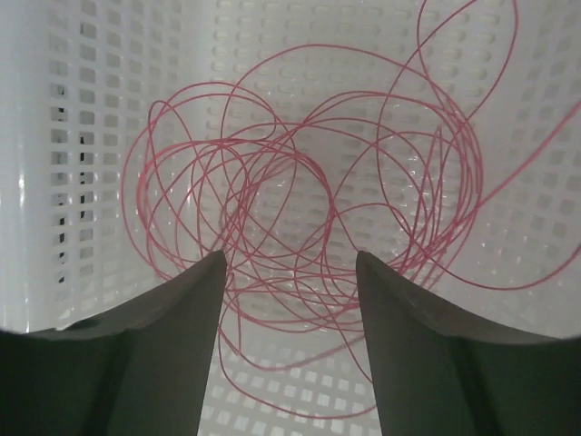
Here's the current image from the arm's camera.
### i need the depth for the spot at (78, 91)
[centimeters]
18.7 cm.

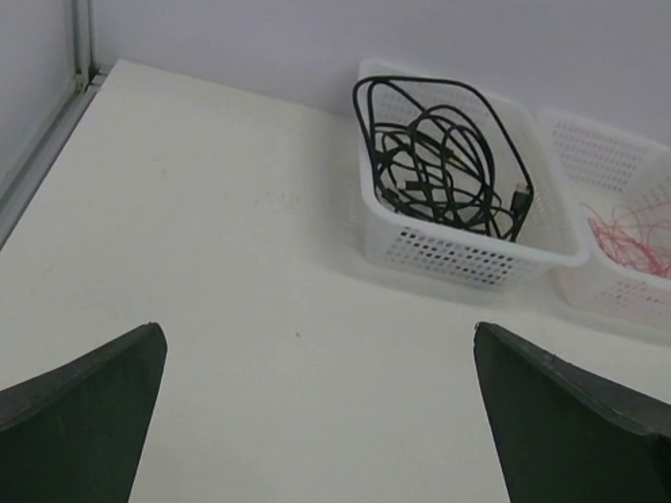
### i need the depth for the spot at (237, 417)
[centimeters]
45.8 cm.

